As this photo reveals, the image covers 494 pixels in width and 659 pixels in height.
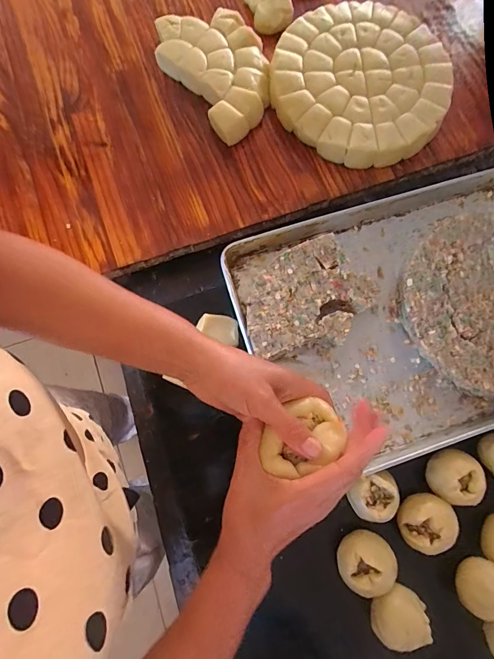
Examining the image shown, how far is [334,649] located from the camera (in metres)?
0.501

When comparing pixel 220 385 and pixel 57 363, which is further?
pixel 57 363

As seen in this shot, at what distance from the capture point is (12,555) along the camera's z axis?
8.57 inches

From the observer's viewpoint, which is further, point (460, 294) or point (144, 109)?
point (144, 109)

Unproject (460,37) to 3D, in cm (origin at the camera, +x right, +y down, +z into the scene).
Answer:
(42.8, -58.7, 73.2)

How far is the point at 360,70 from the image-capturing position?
2.136 ft

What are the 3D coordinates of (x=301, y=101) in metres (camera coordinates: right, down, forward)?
(0.093, -0.394, 0.629)

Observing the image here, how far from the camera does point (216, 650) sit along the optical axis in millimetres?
277

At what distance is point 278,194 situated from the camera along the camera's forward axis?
0.640 metres

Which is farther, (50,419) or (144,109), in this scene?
(144,109)

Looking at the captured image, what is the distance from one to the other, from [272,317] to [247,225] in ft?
0.598

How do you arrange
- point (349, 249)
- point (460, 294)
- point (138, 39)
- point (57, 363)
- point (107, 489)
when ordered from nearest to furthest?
point (107, 489), point (460, 294), point (349, 249), point (138, 39), point (57, 363)

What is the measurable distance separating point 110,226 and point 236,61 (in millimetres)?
390

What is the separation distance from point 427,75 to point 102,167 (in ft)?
1.973

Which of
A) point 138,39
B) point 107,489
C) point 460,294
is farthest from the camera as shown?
point 138,39

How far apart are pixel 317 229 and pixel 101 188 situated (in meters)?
0.378

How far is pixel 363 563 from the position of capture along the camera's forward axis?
0.485 metres

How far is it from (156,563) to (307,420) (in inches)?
19.74

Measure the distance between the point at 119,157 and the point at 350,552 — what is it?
2.402ft

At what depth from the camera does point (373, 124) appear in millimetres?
627

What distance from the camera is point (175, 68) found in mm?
670

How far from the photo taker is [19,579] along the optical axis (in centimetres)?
21.3

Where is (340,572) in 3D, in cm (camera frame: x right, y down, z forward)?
(12.9, 33.5, 49.2)
